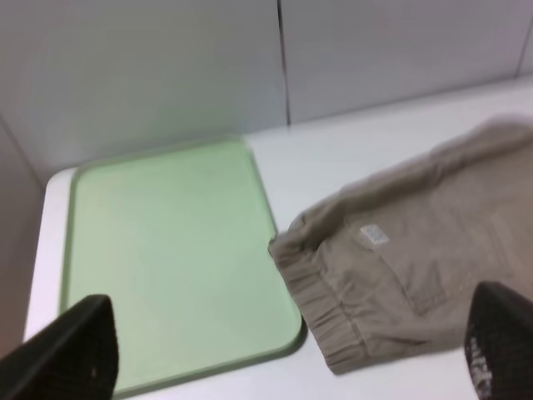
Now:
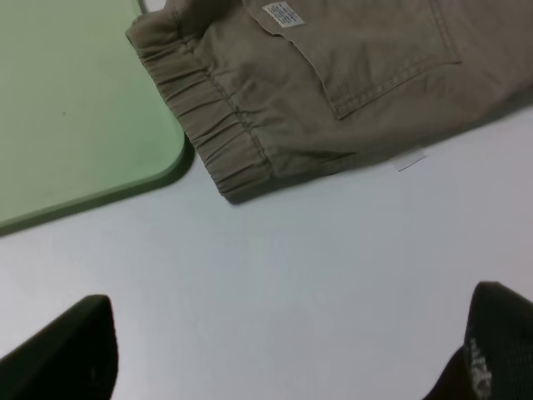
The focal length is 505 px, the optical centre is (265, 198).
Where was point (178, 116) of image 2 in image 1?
[300, 305]
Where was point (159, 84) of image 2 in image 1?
[288, 282]
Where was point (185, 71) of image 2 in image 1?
[305, 273]
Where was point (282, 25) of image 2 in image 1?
[374, 242]
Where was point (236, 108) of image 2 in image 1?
[341, 302]
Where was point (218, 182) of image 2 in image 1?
[326, 356]
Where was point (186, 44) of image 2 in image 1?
[306, 255]
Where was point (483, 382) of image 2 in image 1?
on the gripper
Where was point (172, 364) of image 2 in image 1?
out of view
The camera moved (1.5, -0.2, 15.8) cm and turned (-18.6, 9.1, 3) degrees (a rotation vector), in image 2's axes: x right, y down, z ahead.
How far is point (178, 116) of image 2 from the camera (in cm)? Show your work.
Same point in image 1: (300, 305)
Lens distortion: small
Without the rotation = (300, 305) rotated by (18.6, -9.1, -3) degrees = (220, 139)
Disparity in x = 220 - 178 = 42 px
Pixels from centre = 220 - 265 = -45 px
Depth = (focal length × move right - pixels from centre × move ahead) / disparity = (505 × 1.5 - (-45) × 15.8) / 42 = (757.5 - (-711)) / 42 = 1468.5 / 42 = 35.0 cm
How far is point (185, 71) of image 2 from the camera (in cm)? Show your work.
Same point in image 1: (305, 273)
Lens distortion: small
Without the rotation = (305, 273) rotated by (18.6, -9.1, -3) degrees = (223, 107)
Disparity in x = 223 - 185 = 38 px
Pixels from centre = 223 - 265 = -42 px
Depth = (focal length × move right - pixels from centre × move ahead) / disparity = (505 × 1.5 - (-42) × 15.8) / 38 = (757.5 - (-663.6)) / 38 = 1421.1 / 38 = 37.4 cm
